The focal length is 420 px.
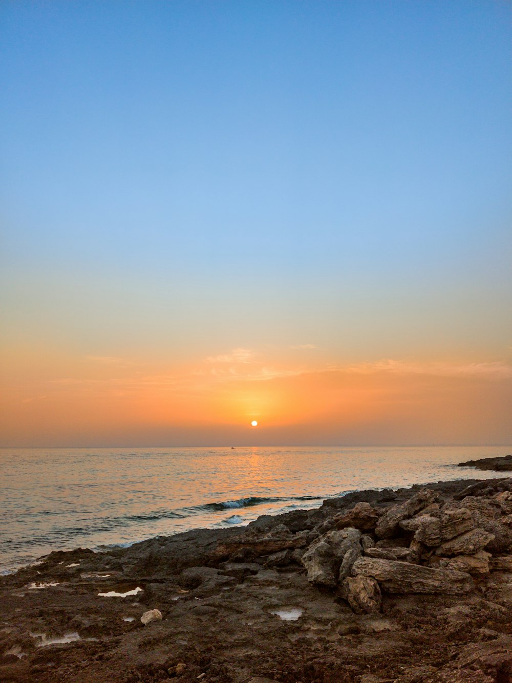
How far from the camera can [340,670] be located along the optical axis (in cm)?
599

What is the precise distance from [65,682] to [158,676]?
4.46 feet

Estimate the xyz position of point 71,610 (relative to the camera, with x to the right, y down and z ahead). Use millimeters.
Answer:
(-4068, 5941, 9188)

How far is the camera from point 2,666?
6.79 metres

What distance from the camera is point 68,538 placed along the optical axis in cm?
1983

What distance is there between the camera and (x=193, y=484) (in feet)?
154

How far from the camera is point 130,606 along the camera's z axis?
31.3 feet

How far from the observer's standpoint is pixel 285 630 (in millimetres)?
7566

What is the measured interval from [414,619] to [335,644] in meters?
1.69

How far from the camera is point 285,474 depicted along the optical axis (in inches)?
2547

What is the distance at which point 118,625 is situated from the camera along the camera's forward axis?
326 inches

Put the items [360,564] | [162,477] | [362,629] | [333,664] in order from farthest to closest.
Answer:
1. [162,477]
2. [360,564]
3. [362,629]
4. [333,664]

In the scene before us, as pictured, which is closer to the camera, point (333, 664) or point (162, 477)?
point (333, 664)

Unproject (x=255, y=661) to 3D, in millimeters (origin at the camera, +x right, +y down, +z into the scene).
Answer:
(-12, 4995, 6488)

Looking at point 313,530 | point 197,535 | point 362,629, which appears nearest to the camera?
point 362,629

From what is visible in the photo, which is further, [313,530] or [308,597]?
[313,530]

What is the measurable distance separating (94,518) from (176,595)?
17210mm

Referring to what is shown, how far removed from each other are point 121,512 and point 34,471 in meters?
43.0

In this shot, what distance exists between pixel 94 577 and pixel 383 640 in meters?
9.27

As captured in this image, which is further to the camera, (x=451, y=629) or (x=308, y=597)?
(x=308, y=597)

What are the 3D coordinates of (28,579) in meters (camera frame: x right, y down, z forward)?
(-6.87, 7.21, 12.55)

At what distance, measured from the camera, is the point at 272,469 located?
3034 inches

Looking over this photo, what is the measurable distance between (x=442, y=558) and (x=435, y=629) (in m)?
3.08
